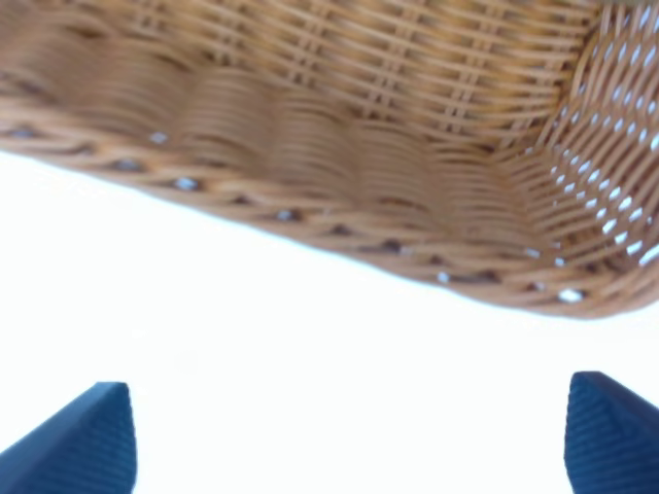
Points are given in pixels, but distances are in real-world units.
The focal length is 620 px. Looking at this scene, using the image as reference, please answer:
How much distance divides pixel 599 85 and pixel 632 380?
0.401ft

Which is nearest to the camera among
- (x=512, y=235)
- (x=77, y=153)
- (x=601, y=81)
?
(x=77, y=153)

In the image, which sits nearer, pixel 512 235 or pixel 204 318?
pixel 512 235

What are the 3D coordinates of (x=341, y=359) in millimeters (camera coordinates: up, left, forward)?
(-43, -5, 248)

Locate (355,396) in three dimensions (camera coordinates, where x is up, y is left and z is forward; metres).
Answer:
(-0.059, -0.011, 0.252)

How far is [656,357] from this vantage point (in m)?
0.257

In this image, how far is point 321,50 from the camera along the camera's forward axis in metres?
0.218

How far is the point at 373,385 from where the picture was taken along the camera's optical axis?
25.2 cm

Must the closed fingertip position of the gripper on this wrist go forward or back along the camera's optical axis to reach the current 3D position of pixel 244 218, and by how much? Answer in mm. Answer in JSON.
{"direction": "forward", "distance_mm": 42}

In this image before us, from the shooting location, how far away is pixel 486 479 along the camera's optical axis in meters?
0.266

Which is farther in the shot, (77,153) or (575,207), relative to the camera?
(575,207)

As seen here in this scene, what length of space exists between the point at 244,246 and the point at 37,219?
0.074 m

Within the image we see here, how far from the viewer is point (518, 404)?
25.8 centimetres

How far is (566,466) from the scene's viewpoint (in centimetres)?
12.3

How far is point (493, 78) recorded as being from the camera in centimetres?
22.3

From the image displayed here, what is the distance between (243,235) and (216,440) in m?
0.087

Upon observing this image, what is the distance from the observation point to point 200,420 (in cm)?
25.0

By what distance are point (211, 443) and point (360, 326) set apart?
0.254 ft

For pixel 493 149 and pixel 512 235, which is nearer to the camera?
pixel 512 235

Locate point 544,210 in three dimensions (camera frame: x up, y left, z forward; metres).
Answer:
(0.014, -0.071, 0.206)

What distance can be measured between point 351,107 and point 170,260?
0.088 m

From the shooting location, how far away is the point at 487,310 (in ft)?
0.808

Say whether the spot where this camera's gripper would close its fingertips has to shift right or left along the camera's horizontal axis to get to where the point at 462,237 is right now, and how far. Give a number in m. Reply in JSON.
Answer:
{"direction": "right", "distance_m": 0.033}

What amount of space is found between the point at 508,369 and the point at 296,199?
0.453 feet

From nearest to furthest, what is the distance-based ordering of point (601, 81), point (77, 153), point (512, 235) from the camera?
point (77, 153)
point (512, 235)
point (601, 81)

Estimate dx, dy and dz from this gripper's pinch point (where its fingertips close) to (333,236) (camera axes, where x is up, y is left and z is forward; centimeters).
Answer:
(3.5, 0.3, 4.4)

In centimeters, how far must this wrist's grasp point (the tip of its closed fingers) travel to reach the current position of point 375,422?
14.3
